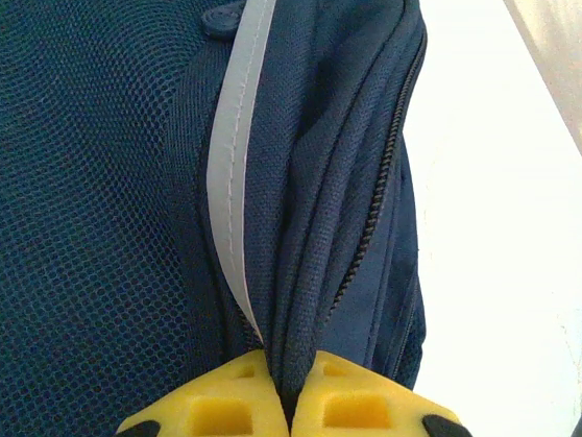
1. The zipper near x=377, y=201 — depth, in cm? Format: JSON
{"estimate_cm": 7.9}
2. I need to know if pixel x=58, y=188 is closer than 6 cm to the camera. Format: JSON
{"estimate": false}
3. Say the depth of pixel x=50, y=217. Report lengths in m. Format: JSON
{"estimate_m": 0.135}
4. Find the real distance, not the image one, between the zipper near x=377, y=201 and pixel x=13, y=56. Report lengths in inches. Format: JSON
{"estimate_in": 5.9}
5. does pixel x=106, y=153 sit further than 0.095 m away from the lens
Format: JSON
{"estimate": true}
